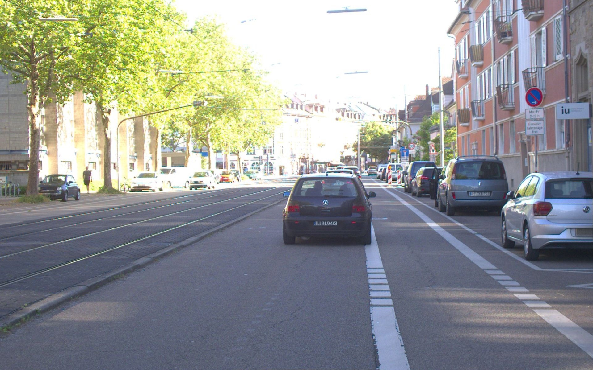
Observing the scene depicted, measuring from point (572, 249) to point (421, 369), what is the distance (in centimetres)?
912

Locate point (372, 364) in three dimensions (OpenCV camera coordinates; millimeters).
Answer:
(599, 1417, 8199)

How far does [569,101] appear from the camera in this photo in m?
37.3

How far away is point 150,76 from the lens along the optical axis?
68340mm

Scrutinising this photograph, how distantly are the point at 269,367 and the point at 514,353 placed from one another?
6.89ft

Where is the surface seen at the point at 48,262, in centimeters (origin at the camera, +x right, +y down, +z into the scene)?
(-361, 119, 1557)

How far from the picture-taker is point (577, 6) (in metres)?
35.6

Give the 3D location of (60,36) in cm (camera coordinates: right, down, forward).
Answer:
(-1121, -691, 5075)

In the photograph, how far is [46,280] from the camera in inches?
519

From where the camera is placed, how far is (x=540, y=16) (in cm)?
4111

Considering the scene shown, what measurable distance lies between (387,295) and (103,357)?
15.7 ft

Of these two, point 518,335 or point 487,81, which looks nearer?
point 518,335

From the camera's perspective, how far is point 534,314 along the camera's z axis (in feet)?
36.1

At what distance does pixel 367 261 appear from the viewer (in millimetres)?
17025

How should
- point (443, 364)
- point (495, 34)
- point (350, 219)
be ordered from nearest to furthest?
1. point (443, 364)
2. point (350, 219)
3. point (495, 34)

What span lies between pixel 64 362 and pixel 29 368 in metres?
0.31

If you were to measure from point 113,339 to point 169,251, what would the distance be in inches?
331

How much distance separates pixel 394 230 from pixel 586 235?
8571mm

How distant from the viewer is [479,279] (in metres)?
14.4

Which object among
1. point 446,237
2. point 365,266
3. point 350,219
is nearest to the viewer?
point 365,266

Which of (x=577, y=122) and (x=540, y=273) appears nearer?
(x=540, y=273)

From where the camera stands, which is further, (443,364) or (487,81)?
(487,81)

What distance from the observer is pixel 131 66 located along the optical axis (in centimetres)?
5785
